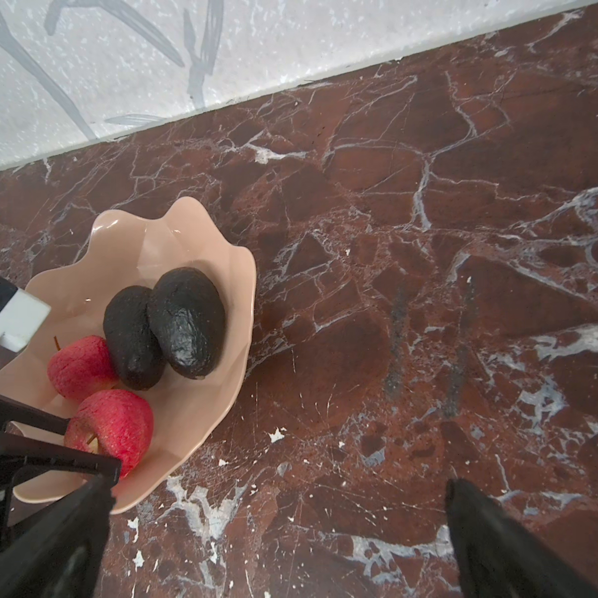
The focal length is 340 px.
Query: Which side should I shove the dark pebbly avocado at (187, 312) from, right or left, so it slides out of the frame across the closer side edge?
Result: Right.
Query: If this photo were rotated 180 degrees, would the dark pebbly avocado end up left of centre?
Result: No.
